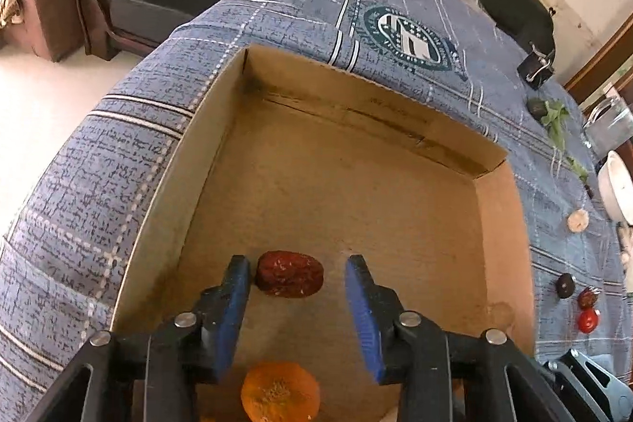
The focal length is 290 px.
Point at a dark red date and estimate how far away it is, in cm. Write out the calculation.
Pixel: (290, 274)
Edge pixels: (255, 270), (324, 279)
Apparent span = √((324 − 255)² + (279 − 270)²) = 70 px
Real span ≈ 3.0 cm
Distance = focal length × real span / apparent span = 290 × 3.0 / 70 = 12.4 cm
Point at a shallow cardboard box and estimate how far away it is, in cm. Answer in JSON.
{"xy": [498, 242], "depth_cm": 16.9}
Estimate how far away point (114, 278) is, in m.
0.105
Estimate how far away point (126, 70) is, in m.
1.046
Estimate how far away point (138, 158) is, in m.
0.133
